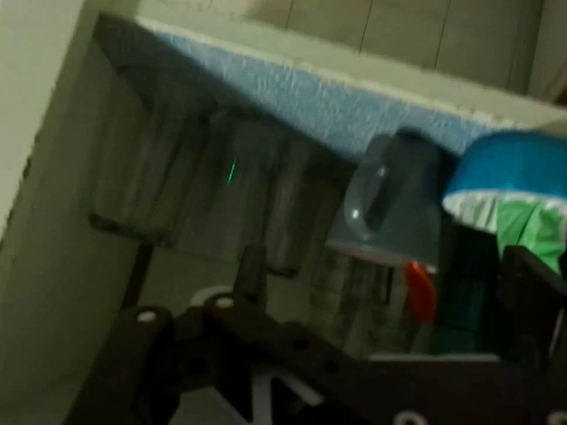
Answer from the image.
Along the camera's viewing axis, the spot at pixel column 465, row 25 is 24.2 in out.
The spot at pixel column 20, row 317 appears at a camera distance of 12.9 in.
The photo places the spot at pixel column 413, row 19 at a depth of 24.1 in.
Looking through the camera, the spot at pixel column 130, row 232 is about 15.1 in away.
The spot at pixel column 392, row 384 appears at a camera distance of 3.0 in.
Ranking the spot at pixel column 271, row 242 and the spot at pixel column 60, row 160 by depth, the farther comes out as the spot at pixel column 271, row 242.
